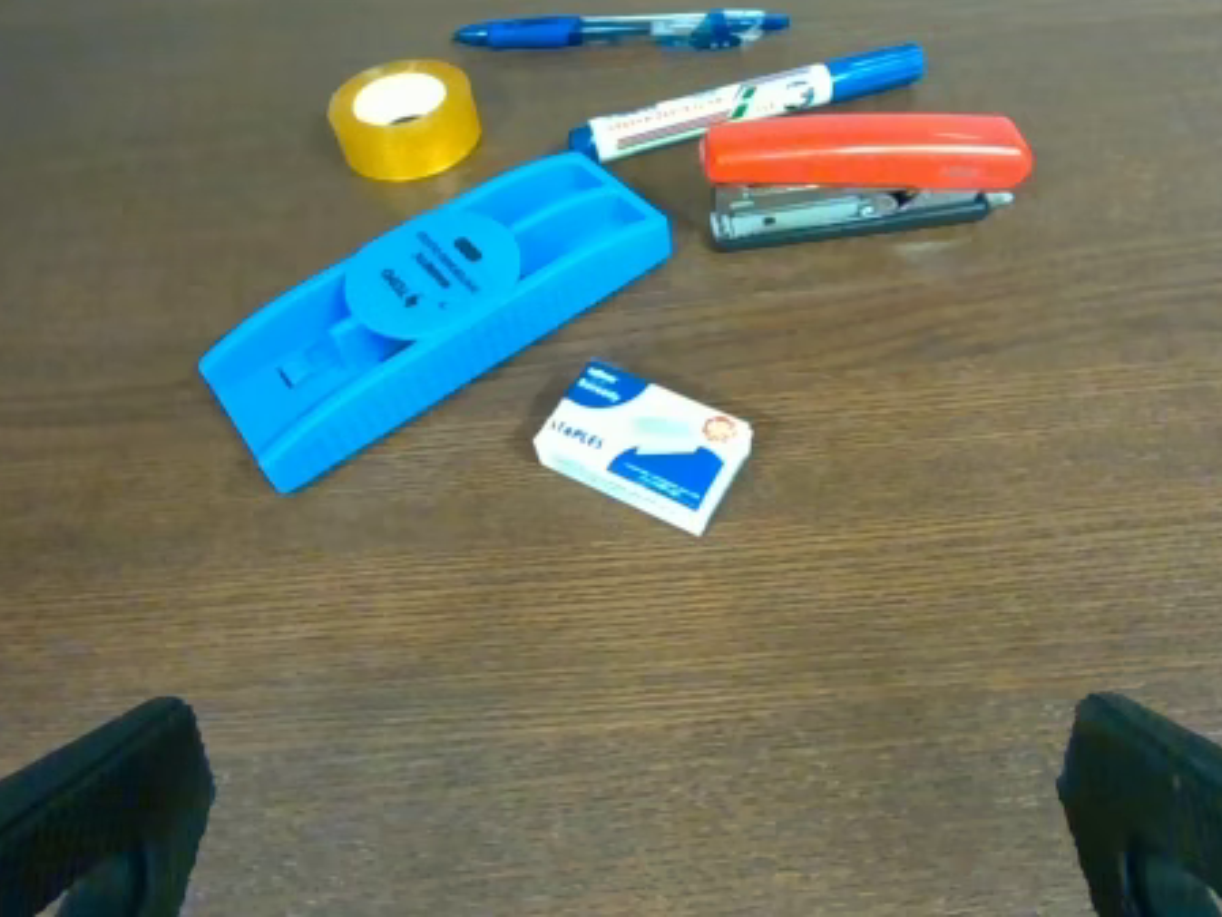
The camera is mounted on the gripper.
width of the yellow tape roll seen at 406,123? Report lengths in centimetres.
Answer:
5.1 centimetres
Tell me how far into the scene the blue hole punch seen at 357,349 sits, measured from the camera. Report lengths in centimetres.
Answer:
25.6 centimetres
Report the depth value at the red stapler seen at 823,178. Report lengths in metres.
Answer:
0.273 metres
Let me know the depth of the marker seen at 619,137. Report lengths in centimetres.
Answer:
31.9 centimetres
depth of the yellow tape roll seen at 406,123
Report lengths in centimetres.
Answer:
32.2 centimetres
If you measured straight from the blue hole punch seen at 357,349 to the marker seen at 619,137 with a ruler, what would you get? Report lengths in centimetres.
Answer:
12.8 centimetres
